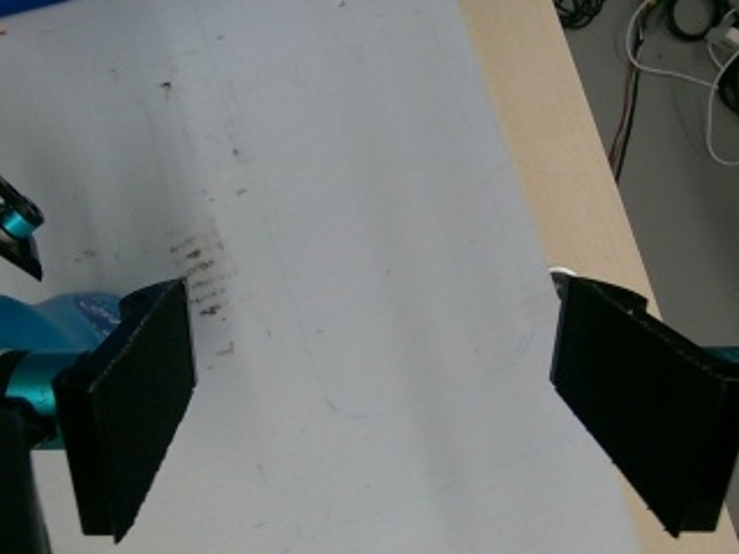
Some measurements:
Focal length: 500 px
How much larger is the depth of pixel (x=723, y=86) than that of the bottle seen at (x=26, y=322)? No need to be exact.
Answer: Approx. 1.02 metres.
Pixel (x=153, y=178): less than 0.3 metres from camera? Return a boolean.
Answer: False
distance from camera to pixel (x=682, y=499)? No need to be exact.
Answer: Approx. 0.07 metres.
how far is it pixel (x=158, y=148) to the bottle seen at (x=26, y=322)
No need to be exact.
Answer: Approx. 0.21 metres.
Please tell me the depth of pixel (x=603, y=139) as seen from the camera. No need to be exact.
Answer: Approx. 1.19 metres.
